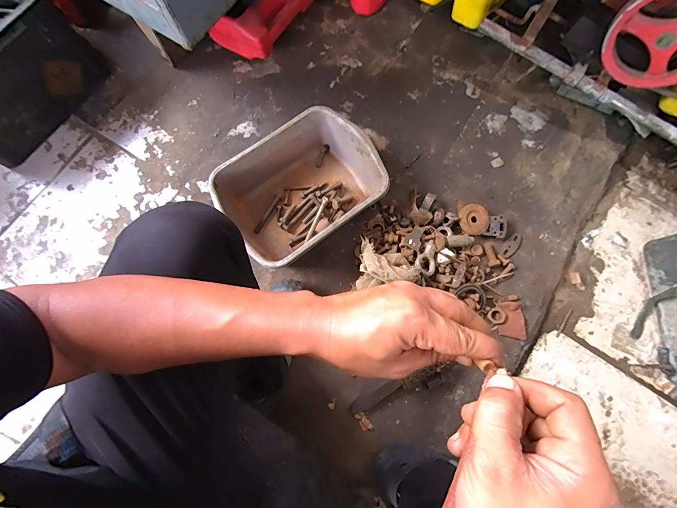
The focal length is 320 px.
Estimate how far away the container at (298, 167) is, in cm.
72.8
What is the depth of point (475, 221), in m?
0.724
